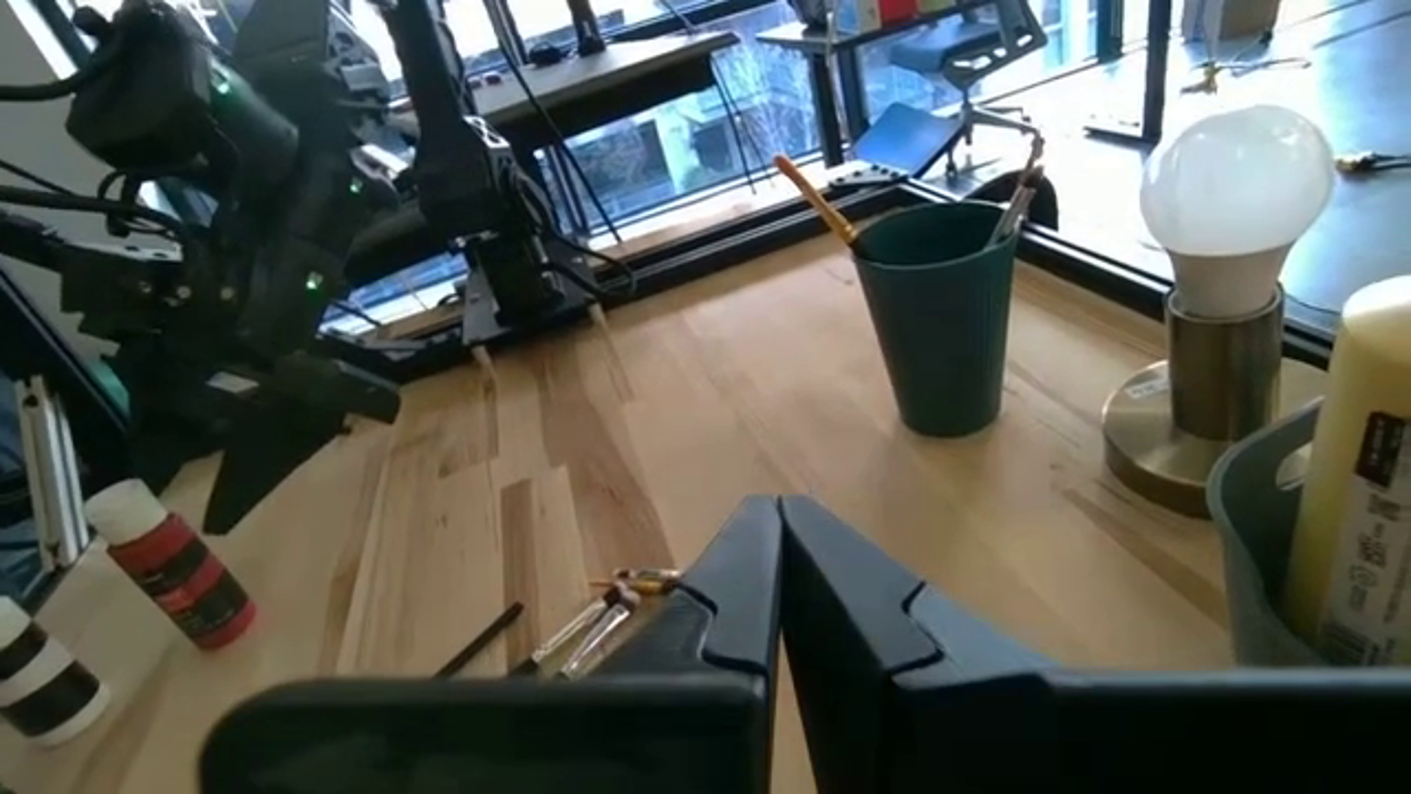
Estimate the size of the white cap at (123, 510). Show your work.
Actual size ≈ 2.9 cm
Endpoints: (109, 488), (142, 538)
Size in the image = √((142 - 109)² + (538 - 488)²) = 60 px
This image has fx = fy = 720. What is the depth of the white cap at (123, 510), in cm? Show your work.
Depth = focal length × actual size / size in the image = 720 × 2.9 / 60 = 34.8 cm
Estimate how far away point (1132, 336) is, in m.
0.42
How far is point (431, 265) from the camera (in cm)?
91.8
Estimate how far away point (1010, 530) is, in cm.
32.0
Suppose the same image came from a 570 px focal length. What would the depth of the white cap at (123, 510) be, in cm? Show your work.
Depth = focal length × actual size / size in the image = 570 × 2.9 / 60 = 27.6 cm
